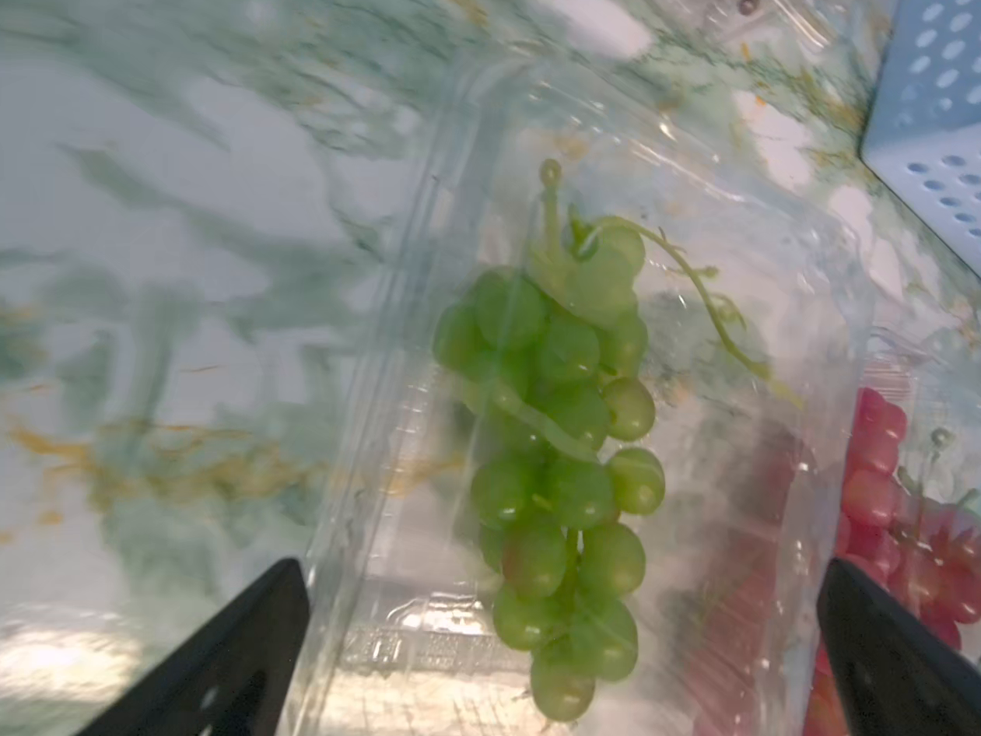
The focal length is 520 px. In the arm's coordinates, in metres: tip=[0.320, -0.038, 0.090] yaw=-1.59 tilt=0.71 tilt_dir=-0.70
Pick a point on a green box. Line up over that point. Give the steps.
Green box: at (397, 420)
Spot straight below the gripper: (432, 477)
Offset right in the image ≈ -0.011 m
Offset up in the image ≈ 0.017 m
Image right, in the arm's axes = (cos(yaw), sin(yaw)) = (cos(-1.59), sin(-1.59)) = (-0.019, -1.000)
Image up, in the arm's axes = (-sin(yaw), cos(yaw)) = (1.000, -0.019)
Move = offset right * image right + offset up * image up = -0.011 * (-0.019, -1.000) + 0.017 * (1.000, -0.019) = (0.017, 0.011) m
Target = tip + move = (0.320, -0.038) + (0.017, 0.011) = (0.337, -0.027) m
Length of the move = sqrt(0.017^2 + 0.011^2) = 0.02025 m
Lined up already (within 0.02 m)? 0.02025 >= 0.02, so no
